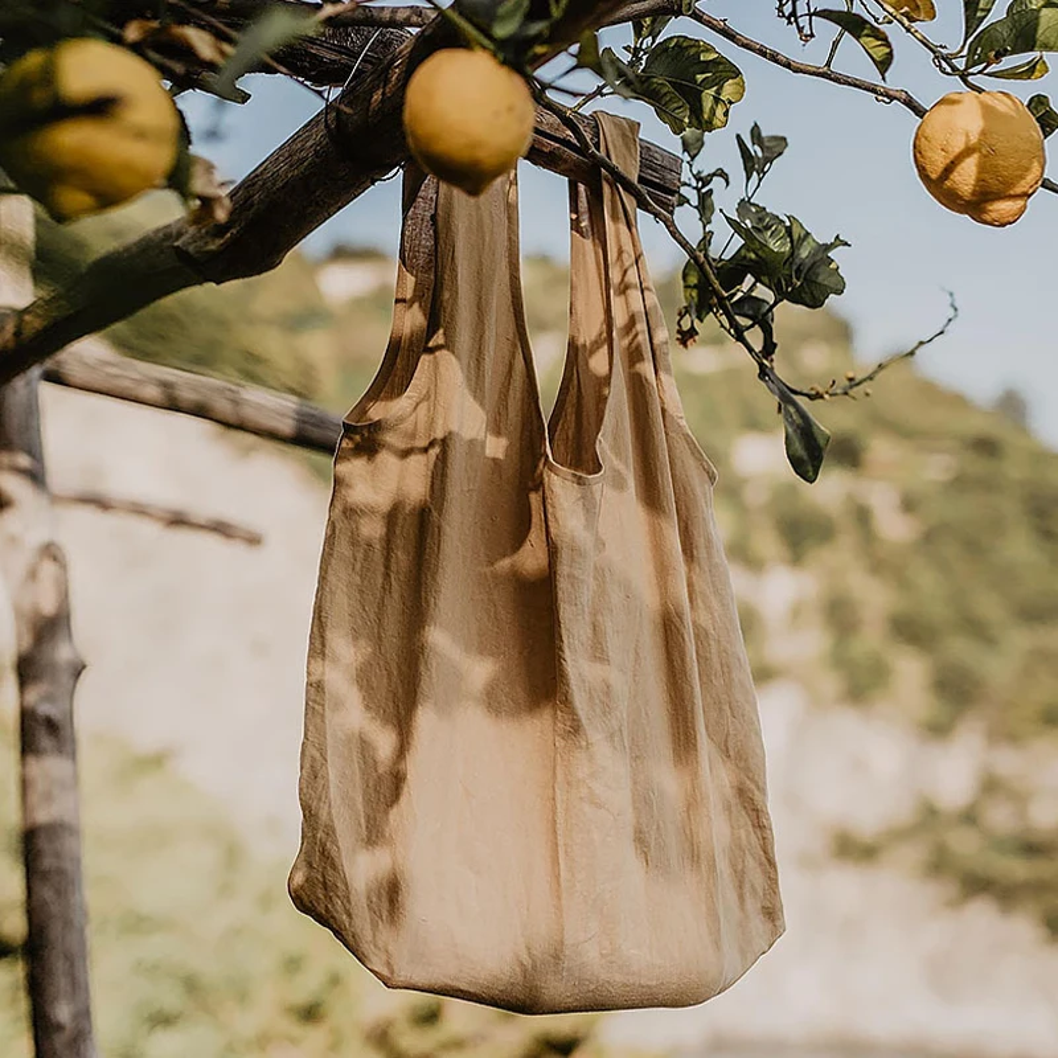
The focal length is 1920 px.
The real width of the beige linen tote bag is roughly 0.33 metres.
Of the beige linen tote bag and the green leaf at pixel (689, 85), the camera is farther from the beige linen tote bag.
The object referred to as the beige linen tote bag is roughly 0.64 metres long.
